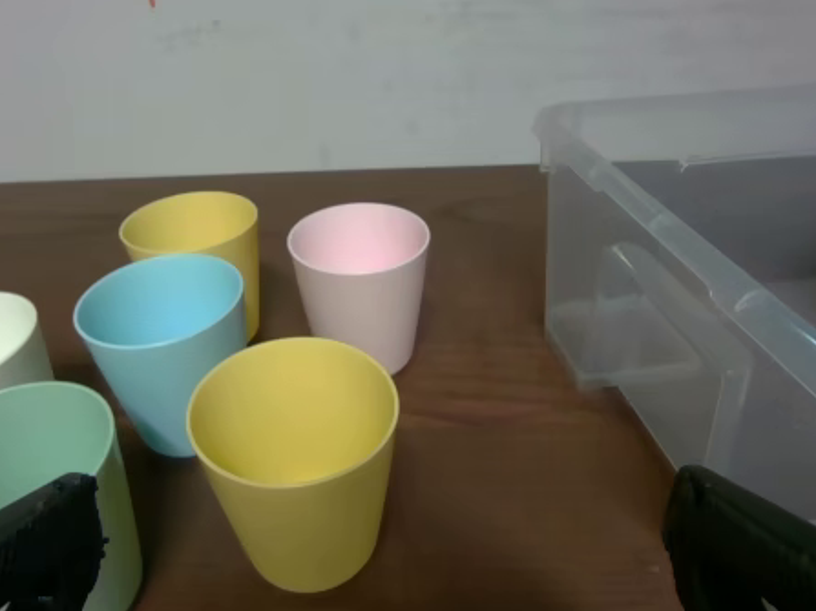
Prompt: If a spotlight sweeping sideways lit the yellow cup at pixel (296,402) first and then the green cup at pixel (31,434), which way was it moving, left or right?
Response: left

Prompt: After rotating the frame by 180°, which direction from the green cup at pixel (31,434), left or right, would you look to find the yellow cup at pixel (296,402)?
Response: left

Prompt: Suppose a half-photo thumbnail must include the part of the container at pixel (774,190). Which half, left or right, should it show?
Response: right

